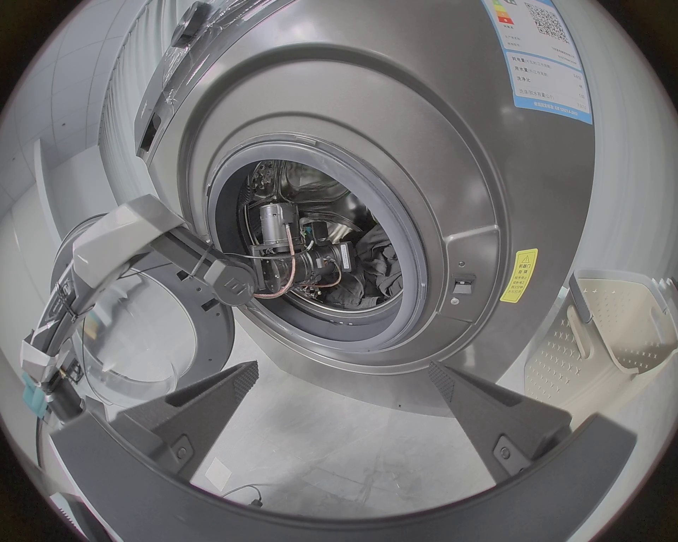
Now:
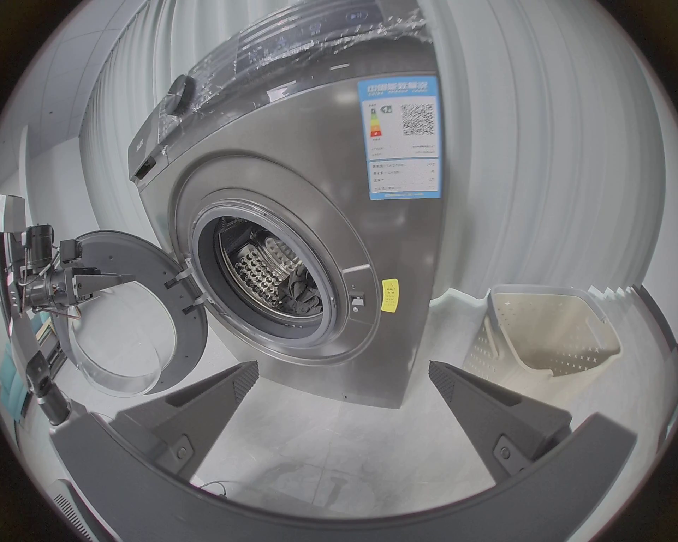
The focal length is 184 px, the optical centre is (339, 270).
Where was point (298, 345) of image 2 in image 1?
[355, 349]
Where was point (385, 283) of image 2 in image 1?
[519, 255]
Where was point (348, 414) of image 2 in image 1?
[399, 423]
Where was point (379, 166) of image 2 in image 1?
[520, 59]
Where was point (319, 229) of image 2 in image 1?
[414, 163]
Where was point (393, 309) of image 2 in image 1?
[516, 298]
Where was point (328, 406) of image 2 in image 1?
[375, 413]
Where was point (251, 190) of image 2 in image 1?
[293, 110]
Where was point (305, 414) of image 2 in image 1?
[348, 422]
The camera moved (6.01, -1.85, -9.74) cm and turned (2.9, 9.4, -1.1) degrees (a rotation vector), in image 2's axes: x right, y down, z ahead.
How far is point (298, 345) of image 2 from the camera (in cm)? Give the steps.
Match in image 1: (355, 349)
Lens distortion: small
Without the rotation = (355, 349) rotated by (-2.9, -9.4, 1.1) degrees = (323, 360)
Shift in x = 323 - 298 = 25 px
Pixels from centre = 323 - 339 = -16 px
Depth = (focal length × move right - pixels from centre × move ahead) / shift = (184 × 6.01 - (-16) × (-9.74)) / 25 = (1105.84 - 155.84) / 25 = 950 / 25 = 38.0 cm
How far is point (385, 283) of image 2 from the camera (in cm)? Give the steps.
Match in image 1: (519, 255)
Lens distortion: too large to triangulate
Estimated depth ≈ 22.3 cm
